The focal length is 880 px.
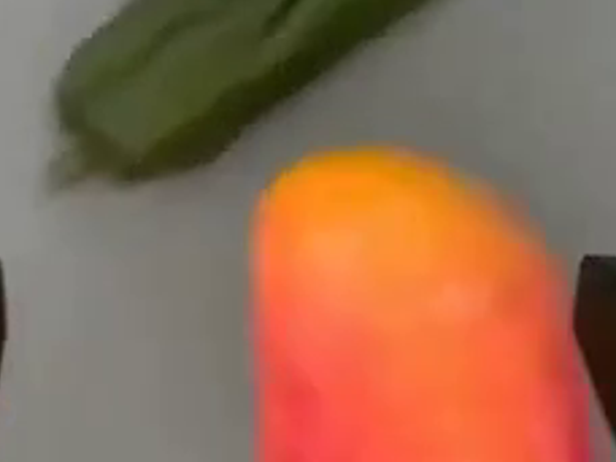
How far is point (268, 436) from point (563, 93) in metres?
0.092

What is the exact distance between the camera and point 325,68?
0.180 meters

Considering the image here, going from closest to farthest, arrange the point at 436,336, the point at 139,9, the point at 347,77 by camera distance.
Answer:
the point at 436,336, the point at 139,9, the point at 347,77

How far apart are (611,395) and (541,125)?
0.090 meters

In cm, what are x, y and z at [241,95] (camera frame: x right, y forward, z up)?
(-1.3, 17.1, 2.7)

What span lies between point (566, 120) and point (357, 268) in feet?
0.227

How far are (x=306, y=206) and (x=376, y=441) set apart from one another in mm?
38

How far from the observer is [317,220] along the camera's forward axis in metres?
0.142

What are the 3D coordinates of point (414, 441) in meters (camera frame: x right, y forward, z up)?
(0.016, 0.139, -0.031)

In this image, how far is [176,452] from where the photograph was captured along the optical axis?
198 millimetres

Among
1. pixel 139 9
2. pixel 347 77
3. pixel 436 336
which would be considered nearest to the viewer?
pixel 436 336

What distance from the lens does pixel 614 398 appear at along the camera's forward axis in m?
0.103

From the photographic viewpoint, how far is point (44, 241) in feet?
0.626

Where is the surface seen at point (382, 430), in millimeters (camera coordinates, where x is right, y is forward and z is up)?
(11, 139, -30)

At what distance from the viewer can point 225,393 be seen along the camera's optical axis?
195 millimetres

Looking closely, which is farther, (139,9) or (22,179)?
(22,179)

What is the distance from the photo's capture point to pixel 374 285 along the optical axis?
0.139 meters

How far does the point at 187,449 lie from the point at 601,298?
11.8 centimetres

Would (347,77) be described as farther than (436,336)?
Yes

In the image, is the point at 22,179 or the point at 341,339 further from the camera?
the point at 22,179

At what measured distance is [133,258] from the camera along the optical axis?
0.626ft

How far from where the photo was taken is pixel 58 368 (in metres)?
0.196

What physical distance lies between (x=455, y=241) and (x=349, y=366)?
0.083 ft
